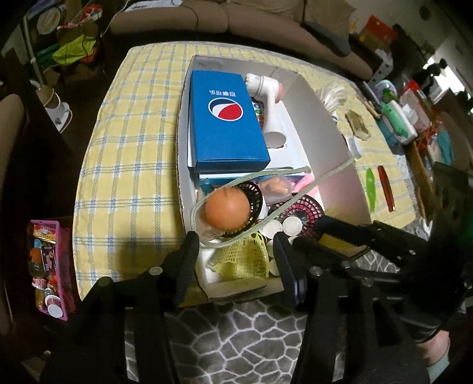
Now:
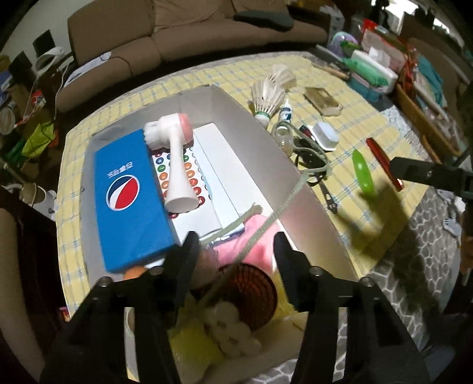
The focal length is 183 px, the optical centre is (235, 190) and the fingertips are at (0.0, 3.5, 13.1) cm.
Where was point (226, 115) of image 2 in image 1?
[299, 101]
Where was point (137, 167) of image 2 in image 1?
[239, 98]
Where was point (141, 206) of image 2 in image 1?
[244, 125]
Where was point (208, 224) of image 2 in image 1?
[282, 162]
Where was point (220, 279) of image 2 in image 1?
[291, 200]
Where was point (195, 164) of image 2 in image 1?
[280, 121]
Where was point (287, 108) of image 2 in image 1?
[335, 117]
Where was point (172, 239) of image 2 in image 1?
[268, 157]
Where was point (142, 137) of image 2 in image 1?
[243, 81]
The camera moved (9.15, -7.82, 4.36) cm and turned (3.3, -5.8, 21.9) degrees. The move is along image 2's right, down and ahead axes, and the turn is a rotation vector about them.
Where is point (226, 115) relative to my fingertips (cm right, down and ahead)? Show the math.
In image 1: (299, 101)
Lens distortion: too large to triangulate
Depth by eye ~ 23.4 cm
Right of the camera ~ -1.2 cm
Down from the camera ~ -10.2 cm
From the fingertips = (right, down, depth) - fingertips = (-1.2, -10.2, 23.4) - (0.0, 3.5, 13.1) = (-1.2, -13.7, 10.3) cm
Between the fingers? no
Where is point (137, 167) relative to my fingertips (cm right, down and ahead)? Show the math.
In image 1: (239, 98)
Lens distortion: too large to triangulate
Depth by eye ~ 17.6 cm
Right of the camera ~ -10.6 cm
Down from the camera ~ -2.5 cm
From the fingertips = (right, down, depth) - fingertips = (-10.6, -2.5, 17.6) - (0.0, 3.5, 13.1) = (-10.6, -6.0, 4.5) cm
Between the fingers? no
